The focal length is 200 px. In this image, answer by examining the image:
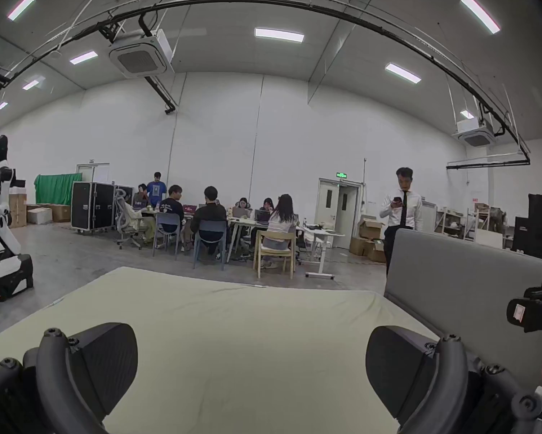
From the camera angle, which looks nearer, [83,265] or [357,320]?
[357,320]

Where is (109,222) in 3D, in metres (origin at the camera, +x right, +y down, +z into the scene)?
(-4.352, 0.086, 4.412)

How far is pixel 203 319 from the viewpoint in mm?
831

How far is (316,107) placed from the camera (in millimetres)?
6068

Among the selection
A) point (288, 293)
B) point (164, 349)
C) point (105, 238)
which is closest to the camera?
point (164, 349)

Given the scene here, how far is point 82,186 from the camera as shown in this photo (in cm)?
344.1

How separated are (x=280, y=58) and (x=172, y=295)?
6538mm

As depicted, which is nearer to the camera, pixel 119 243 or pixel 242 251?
pixel 119 243

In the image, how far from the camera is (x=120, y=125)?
5333 mm

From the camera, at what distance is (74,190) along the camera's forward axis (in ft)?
11.157

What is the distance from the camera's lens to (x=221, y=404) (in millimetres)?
391

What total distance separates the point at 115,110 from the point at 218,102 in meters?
3.856

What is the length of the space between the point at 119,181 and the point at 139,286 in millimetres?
6321

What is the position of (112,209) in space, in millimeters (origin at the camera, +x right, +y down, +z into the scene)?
(-4323, -263, 4510)

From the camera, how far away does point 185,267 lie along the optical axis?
289.0 cm

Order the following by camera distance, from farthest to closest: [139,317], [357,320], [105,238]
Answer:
[105,238] → [357,320] → [139,317]

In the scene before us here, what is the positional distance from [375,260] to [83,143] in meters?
10.498

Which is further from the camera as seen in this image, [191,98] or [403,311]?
[191,98]

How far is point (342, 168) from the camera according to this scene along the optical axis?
247.19 inches

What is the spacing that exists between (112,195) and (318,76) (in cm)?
663.9

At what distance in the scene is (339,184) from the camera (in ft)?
20.875

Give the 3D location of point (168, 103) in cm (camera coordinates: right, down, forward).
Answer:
(-292.7, -339.7, 495.0)

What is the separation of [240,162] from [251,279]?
3997 millimetres
